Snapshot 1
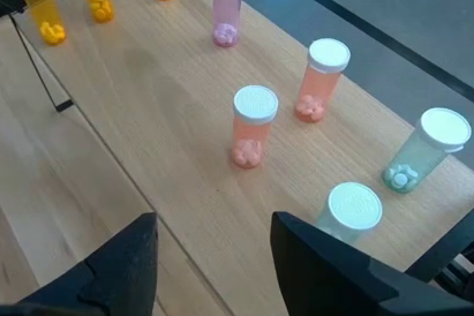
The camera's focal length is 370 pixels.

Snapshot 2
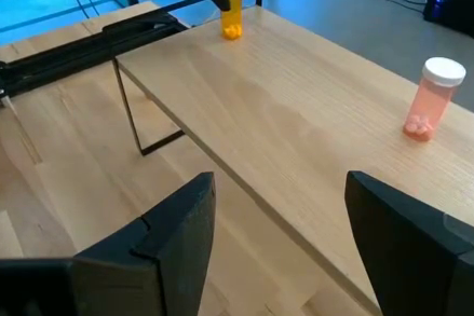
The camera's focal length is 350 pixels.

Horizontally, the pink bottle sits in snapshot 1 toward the right.
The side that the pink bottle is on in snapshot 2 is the right.
